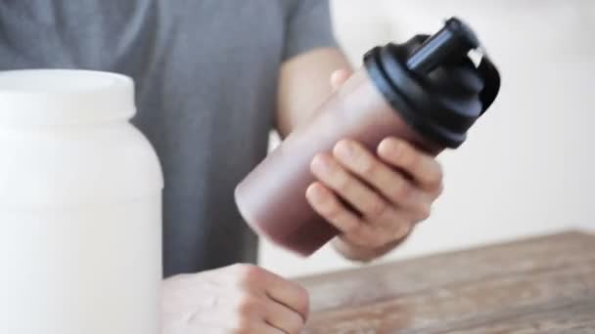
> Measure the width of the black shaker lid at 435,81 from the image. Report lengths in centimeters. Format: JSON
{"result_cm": 9.3}
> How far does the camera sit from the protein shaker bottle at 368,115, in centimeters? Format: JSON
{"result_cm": 96.1}
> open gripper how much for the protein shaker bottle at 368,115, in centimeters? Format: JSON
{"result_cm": 8.2}
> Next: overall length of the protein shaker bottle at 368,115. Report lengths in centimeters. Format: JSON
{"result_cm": 21.0}
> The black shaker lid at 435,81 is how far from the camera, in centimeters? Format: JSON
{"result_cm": 92.4}
